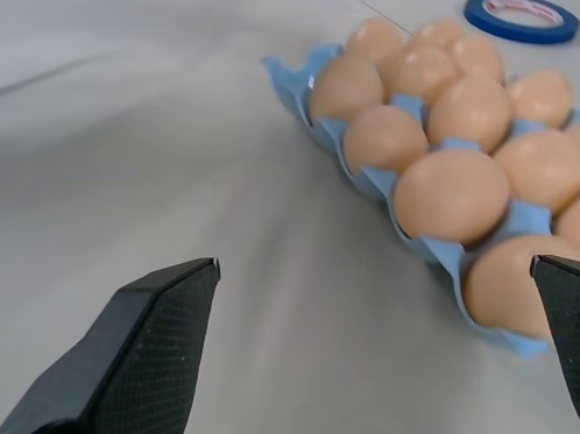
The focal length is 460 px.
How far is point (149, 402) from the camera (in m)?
0.07
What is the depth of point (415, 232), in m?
0.19
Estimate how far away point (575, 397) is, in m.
0.09
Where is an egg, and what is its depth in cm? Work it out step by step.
Pixel: (450, 196)
Endpoints: (395, 188), (507, 201)
Size in the image = sqrt((507 - 395)**2 + (201 - 188)**2) = 113 px
True size ~ 4.6 cm
Distance from the camera = focal length * true size / size in the image = 460 * 4.6 / 113 = 18.7 cm
